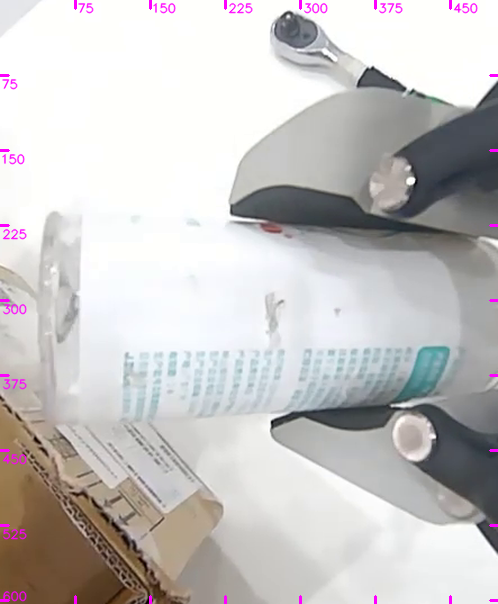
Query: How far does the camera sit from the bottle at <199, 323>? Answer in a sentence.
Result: The picture puts the bottle at <199, 323> at a depth of 86 mm.
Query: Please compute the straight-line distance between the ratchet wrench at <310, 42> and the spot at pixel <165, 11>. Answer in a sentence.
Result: The direct distance between the ratchet wrench at <310, 42> and the spot at pixel <165, 11> works out to 126 mm.
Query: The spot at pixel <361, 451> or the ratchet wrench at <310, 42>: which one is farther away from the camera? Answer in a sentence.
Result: Checking the spot at pixel <361, 451> against the ratchet wrench at <310, 42>, the farther from the camera turns out to be the ratchet wrench at <310, 42>.
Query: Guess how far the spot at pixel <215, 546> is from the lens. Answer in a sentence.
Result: From the lens, the spot at pixel <215, 546> is about 371 mm away.
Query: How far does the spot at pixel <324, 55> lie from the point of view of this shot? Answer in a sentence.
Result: Relative to the camera, the spot at pixel <324, 55> sits at a depth of 396 mm.
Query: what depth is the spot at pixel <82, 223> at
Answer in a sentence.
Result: The camera depth at the spot at pixel <82, 223> is 87 mm.
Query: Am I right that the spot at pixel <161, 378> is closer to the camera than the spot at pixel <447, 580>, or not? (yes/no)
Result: yes
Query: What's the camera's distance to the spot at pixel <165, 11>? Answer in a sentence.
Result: Seen from the camera, the spot at pixel <165, 11> lies at a depth of 428 mm.
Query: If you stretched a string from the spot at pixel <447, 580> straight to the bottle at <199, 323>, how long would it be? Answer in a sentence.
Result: The distance from the spot at pixel <447, 580> to the bottle at <199, 323> is 358 mm.
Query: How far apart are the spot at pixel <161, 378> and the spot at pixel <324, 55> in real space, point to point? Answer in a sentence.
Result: The actual distance between the spot at pixel <161, 378> and the spot at pixel <324, 55> is close to 372 mm.
